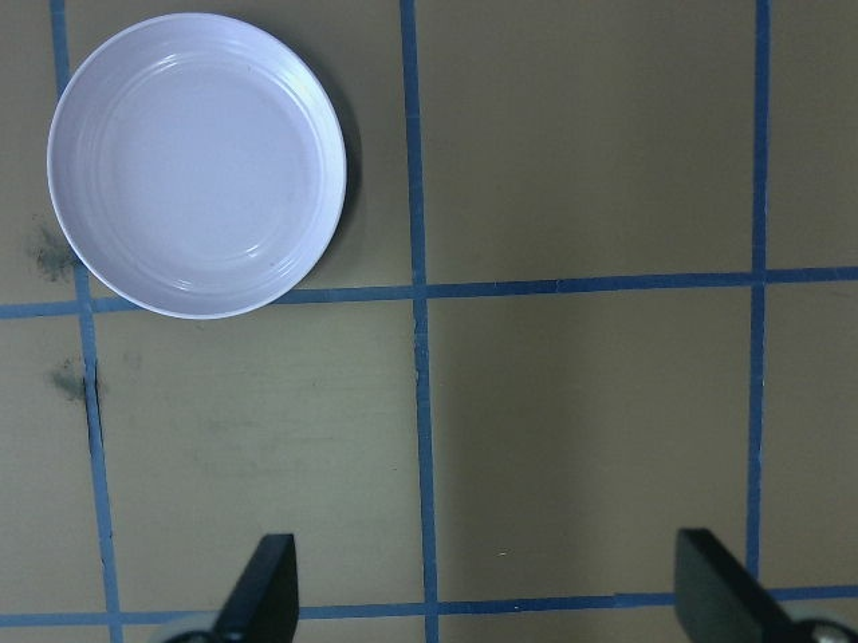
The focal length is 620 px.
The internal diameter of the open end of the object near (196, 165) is 19 centimetres.
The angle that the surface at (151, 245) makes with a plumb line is 80°.
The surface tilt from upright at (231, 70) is 78°.
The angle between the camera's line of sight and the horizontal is 84°.
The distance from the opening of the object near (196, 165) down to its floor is 2 centimetres.
